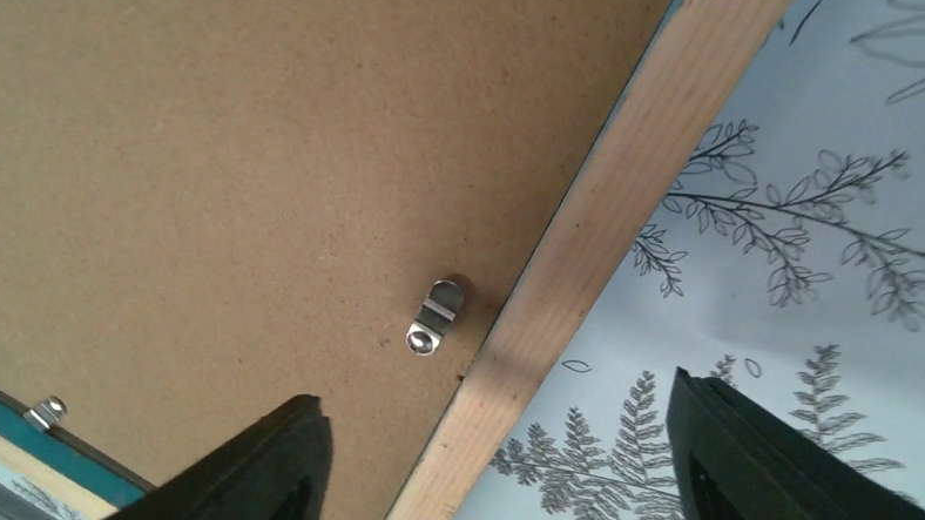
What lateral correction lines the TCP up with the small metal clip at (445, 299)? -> Left 0.012 meters
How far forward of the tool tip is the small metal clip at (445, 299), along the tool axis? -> 0.024 meters
